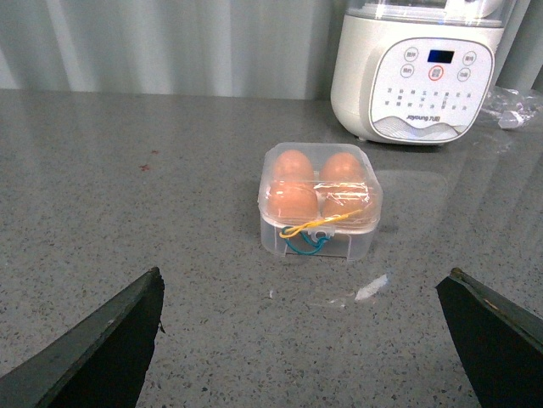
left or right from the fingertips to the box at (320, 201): right
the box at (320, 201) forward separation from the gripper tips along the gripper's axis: 0.153 m
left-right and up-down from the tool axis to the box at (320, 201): 0.029 m right, 0.057 m down
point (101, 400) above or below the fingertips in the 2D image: below
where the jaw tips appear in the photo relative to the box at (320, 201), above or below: below
